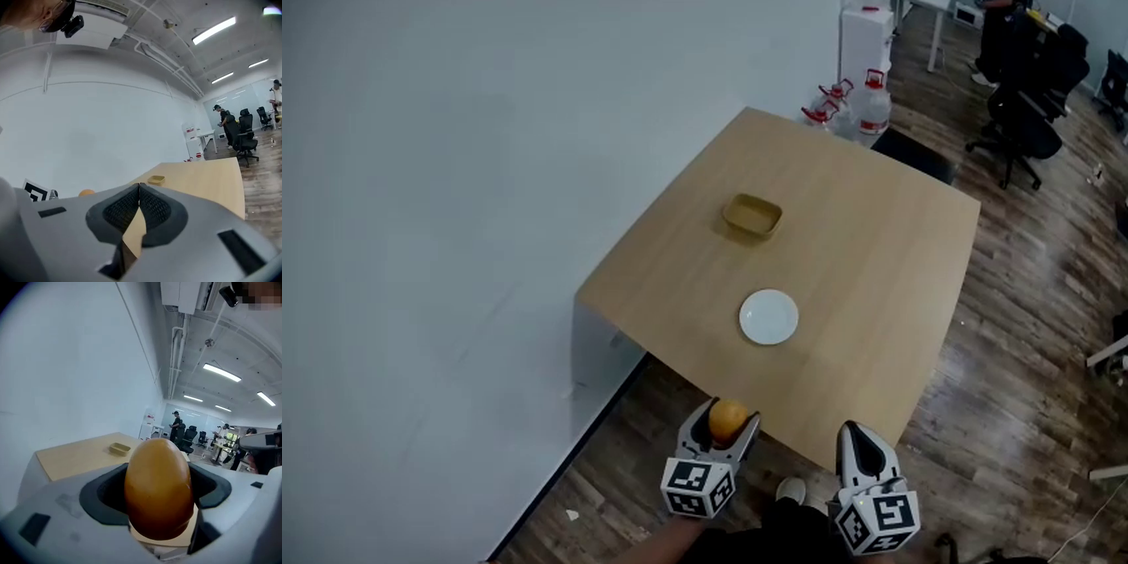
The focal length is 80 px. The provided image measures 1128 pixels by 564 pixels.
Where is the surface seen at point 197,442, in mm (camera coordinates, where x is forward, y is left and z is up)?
(4222, -3405, -1215)

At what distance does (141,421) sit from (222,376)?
12.427ft

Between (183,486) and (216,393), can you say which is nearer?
(183,486)

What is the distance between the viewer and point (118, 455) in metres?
0.609

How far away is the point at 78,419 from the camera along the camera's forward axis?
591 mm

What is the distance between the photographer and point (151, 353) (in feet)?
4.451

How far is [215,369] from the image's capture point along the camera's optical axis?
1.357 metres

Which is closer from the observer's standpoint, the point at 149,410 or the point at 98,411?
the point at 98,411

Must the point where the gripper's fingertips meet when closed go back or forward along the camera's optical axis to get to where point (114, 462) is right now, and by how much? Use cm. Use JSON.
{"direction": "forward", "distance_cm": 41.0}

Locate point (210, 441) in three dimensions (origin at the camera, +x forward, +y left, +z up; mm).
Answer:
(3728, -3933, -1099)

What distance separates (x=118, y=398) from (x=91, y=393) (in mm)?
402

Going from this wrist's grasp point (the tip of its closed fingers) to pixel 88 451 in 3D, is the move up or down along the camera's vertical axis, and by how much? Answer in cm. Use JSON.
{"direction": "down", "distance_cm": 14.8}

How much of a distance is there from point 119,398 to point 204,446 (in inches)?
212.21

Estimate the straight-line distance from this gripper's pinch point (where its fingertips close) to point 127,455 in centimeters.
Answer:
59.3

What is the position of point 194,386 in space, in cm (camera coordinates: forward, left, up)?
(397.7, -302.3, 217.6)

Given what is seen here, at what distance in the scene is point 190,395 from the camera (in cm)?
418.5

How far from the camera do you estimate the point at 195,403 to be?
4138 millimetres

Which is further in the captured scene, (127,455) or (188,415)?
(188,415)

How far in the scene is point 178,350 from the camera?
1361mm

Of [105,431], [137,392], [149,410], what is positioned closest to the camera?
[105,431]

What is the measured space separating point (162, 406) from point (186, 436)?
2553 mm

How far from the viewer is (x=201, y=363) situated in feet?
7.084

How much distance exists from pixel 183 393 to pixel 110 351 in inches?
185.48

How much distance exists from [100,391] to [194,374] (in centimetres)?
412.5

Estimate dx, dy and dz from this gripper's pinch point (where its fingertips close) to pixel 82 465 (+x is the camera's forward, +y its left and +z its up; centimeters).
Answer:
(28.9, 35.4, -17.7)

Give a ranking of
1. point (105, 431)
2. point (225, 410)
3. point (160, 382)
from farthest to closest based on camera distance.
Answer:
1. point (225, 410)
2. point (160, 382)
3. point (105, 431)

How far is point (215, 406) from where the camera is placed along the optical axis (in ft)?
12.141
